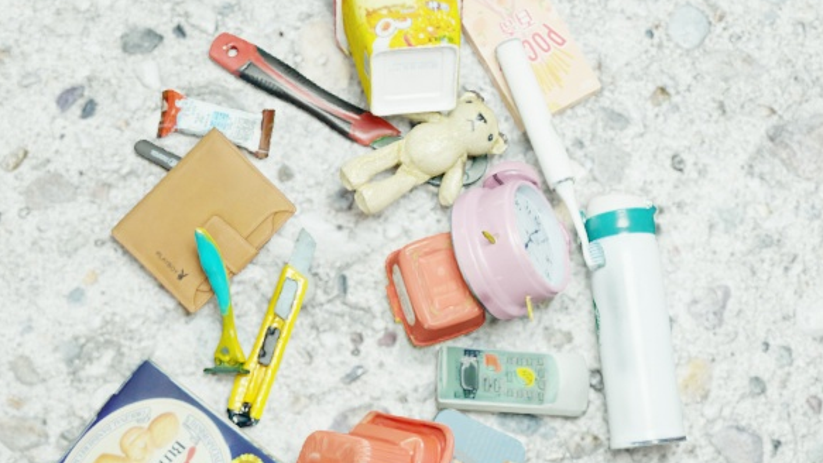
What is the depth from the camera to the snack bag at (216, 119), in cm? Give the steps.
Opposite edges: (161, 112), (272, 134)
True size across the view: about 10.1 cm
Size in pixels = sqrt((272 - 161)^2 + (134 - 112)^2) = 113 px
Focal length: about 1300 px
Depth = focal length * true size / size in pixels = 1300 * 10.1 / 113 = 116.2 cm
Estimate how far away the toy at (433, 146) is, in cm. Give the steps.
Opposite edges: (359, 211), (497, 116)
True size across the view: about 14.6 cm
Size in pixels = sqrt((497 - 359)^2 + (211 - 116)^2) = 168 px
Depth = focal length * true size / size in pixels = 1300 * 14.6 / 168 = 113.0 cm
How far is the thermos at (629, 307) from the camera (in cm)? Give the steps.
Opposite edges: (614, 194), (648, 445)
True size across the view: about 22.4 cm
Size in pixels = sqrt((648 - 614)^2 + (445 - 194)^2) = 253 px
Depth = focal length * true size / size in pixels = 1300 * 22.4 / 253 = 115.1 cm
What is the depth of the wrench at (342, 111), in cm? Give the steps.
Opposite edges: (210, 48), (479, 177)
True size across the view: about 27.0 cm
Size in pixels = sqrt((479 - 210)^2 + (177 - 48)^2) = 298 px
Depth = focal length * true size / size in pixels = 1300 * 27.0 / 298 = 117.8 cm
